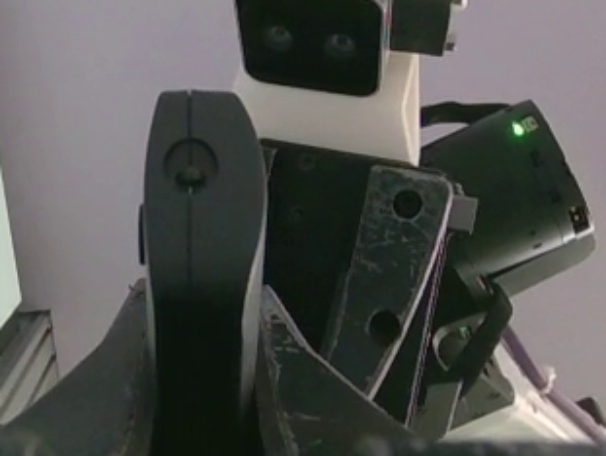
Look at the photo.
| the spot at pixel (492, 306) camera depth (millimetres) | 322 |
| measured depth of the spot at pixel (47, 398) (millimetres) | 91 |
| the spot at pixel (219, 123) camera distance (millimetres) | 90 |
